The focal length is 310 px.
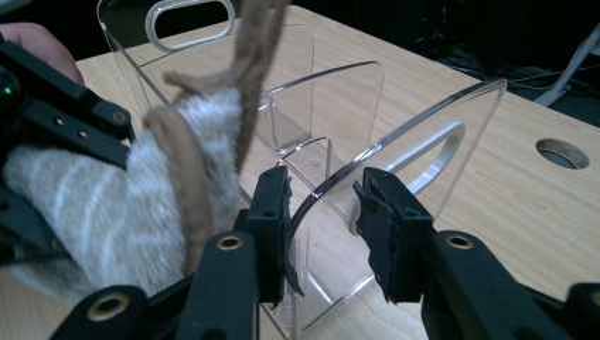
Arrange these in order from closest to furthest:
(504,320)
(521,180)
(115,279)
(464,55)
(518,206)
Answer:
(504,320) → (115,279) → (518,206) → (521,180) → (464,55)

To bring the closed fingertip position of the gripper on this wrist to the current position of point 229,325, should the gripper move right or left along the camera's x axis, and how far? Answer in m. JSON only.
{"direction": "left", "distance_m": 0.020}

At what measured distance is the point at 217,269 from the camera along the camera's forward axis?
0.061 metres

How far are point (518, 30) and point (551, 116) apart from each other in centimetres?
151.7

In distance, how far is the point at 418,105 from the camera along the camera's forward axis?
387 millimetres

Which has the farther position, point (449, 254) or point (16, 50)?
point (16, 50)

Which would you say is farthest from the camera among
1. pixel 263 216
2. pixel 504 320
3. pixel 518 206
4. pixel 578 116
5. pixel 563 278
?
pixel 578 116

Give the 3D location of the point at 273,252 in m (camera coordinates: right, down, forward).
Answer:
(-0.006, 0.021, 0.078)

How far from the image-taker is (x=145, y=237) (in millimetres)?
104

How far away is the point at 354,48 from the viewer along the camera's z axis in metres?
0.497

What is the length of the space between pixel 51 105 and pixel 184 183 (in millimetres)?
84

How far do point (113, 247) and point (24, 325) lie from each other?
0.528ft

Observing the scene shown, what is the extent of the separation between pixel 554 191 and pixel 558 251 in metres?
0.072

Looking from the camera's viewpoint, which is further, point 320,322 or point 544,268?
point 544,268

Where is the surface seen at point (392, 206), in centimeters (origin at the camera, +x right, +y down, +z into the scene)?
(2.5, 0.9, 8.0)

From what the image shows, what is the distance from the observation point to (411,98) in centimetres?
39.8

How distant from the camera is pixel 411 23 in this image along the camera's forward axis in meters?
1.485

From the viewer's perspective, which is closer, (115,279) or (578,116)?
(115,279)

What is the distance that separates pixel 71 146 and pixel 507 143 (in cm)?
39.0

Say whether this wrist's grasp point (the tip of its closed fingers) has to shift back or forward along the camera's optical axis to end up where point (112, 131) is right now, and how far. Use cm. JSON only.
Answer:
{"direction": "forward", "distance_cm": 2.8}

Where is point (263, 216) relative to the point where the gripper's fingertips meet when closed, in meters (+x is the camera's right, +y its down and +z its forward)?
(-0.018, 0.003, -0.034)

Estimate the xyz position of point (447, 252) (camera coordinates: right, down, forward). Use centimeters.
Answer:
(3.2, 1.8, 6.5)

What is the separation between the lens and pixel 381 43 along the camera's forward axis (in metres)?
0.514

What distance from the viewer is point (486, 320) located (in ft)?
0.161

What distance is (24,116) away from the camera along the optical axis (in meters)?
0.121

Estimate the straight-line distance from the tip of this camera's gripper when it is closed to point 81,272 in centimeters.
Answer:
11.5
